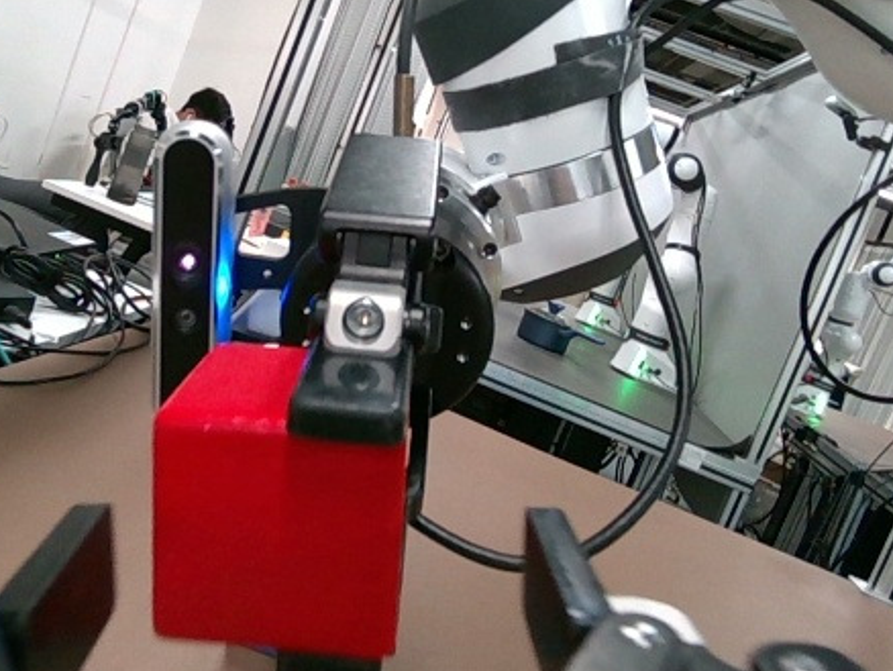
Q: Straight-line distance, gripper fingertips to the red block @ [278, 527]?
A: The gap is 1.0 centimeters.
